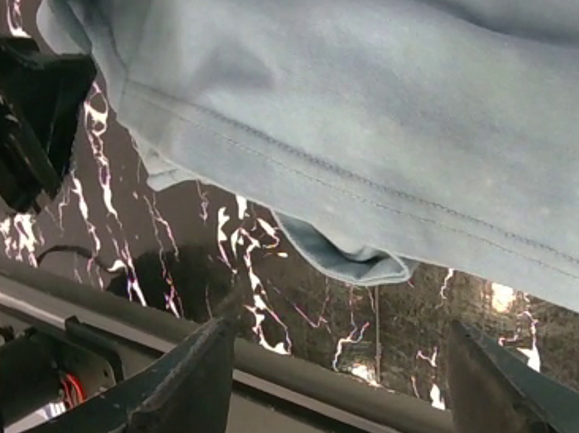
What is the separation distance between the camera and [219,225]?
1.172 ft

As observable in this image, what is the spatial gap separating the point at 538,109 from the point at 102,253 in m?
0.347

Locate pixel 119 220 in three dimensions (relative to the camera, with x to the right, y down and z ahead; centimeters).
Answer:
(-11.2, 0.3, 42.3)

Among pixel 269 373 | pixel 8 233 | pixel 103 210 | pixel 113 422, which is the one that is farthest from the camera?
pixel 8 233

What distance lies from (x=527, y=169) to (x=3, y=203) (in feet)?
0.717

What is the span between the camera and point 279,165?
0.217 metres

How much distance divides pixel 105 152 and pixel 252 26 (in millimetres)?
218

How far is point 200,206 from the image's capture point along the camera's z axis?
364 mm

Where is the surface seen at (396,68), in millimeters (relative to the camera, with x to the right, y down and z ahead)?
(33, -45, 189)

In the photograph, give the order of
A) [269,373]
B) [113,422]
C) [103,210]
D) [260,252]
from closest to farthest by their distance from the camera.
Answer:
[113,422], [260,252], [269,373], [103,210]

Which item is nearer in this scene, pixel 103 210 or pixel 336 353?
pixel 336 353

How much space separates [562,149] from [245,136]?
0.105 metres

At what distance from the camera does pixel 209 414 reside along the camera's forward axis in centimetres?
12.3

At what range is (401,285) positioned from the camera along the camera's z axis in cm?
28.6

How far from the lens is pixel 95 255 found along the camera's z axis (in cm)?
45.6

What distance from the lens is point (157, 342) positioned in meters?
0.442

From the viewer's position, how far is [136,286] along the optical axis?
1.426 feet

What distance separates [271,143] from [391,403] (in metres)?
0.169

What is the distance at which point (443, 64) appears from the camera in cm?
18.2

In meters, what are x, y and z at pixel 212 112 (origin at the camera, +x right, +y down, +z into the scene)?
(-0.027, -0.037, 0.227)

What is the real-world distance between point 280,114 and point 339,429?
0.692ft

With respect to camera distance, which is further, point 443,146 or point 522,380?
point 443,146

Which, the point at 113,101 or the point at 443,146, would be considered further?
the point at 113,101
